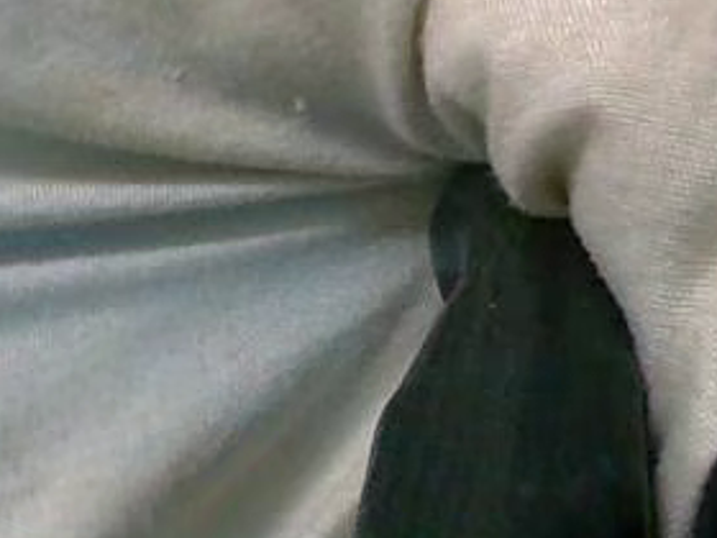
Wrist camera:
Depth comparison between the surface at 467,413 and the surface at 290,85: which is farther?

The surface at 290,85

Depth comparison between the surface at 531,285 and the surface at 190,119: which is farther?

The surface at 190,119

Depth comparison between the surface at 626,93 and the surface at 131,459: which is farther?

The surface at 131,459

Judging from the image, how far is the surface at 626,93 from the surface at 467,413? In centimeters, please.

About 2.1 centimeters

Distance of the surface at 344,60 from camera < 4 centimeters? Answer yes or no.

No

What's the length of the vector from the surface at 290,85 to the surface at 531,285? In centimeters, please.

About 2.8 centimeters

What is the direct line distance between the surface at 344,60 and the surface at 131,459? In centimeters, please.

About 4.1 centimeters

